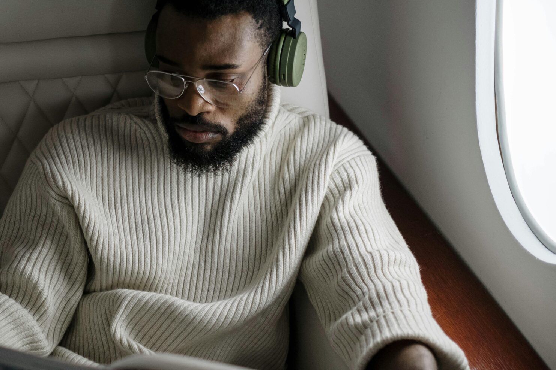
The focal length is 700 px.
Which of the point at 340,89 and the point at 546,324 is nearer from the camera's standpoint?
the point at 546,324

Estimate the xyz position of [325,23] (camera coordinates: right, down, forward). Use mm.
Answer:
(139, -489, 2173)

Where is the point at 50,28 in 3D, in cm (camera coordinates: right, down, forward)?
(-44, -31, 135)

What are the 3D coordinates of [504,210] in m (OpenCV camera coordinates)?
(0.42, 0.05, 1.36)

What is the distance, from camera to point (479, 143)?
1392mm

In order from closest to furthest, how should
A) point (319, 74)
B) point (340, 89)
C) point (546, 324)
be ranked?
point (546, 324)
point (319, 74)
point (340, 89)

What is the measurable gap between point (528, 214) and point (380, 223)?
0.90 feet

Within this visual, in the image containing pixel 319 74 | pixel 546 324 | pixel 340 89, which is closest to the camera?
pixel 546 324

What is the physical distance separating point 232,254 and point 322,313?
0.21 m

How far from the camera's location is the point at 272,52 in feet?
4.20

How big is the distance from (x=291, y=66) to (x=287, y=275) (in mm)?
375

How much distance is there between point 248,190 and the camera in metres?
1.34

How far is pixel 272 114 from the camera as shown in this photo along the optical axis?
1322 millimetres

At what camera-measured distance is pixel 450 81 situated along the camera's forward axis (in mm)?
1456

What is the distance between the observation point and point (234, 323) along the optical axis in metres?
1.26

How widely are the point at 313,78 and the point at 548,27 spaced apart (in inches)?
18.7

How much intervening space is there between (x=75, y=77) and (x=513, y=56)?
0.85 meters

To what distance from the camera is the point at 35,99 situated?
1416 millimetres

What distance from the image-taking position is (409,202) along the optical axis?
176 cm

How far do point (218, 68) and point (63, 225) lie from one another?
41 centimetres

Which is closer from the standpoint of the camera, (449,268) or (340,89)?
(449,268)

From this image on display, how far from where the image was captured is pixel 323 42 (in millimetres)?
2236
